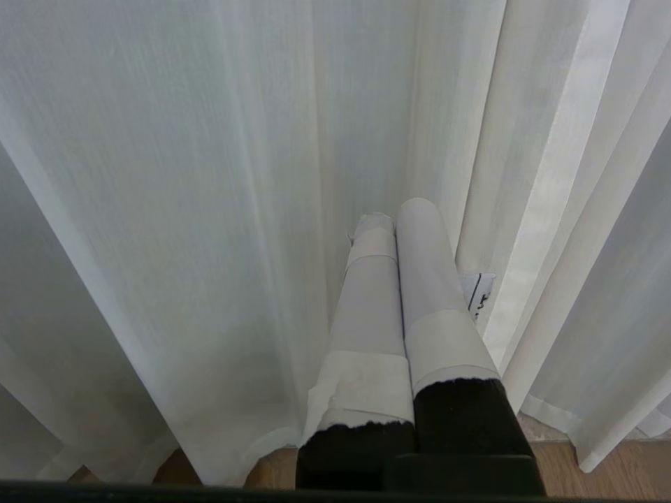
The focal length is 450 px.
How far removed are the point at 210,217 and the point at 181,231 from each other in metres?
0.036

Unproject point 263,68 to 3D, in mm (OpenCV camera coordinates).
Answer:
(-61, -156, 388)

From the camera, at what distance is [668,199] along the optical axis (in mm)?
515

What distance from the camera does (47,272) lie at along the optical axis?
54.0cm

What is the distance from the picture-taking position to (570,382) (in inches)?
32.28

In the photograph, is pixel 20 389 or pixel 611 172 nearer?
pixel 611 172

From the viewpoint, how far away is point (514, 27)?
0.962 ft

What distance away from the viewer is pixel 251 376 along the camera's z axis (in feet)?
2.477

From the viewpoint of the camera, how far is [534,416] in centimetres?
92.4

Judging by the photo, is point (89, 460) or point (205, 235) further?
point (89, 460)

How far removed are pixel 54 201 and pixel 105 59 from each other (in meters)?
0.138

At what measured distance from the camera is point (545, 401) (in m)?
0.893

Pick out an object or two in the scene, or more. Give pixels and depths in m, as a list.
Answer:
- floor (664, 471): 0.846 m

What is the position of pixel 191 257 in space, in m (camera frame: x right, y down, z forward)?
(-0.167, 0.007, 0.537)

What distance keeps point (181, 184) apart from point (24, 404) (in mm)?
443

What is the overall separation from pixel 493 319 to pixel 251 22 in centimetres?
36.1

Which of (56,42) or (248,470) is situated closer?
(56,42)

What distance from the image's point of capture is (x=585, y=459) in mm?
843
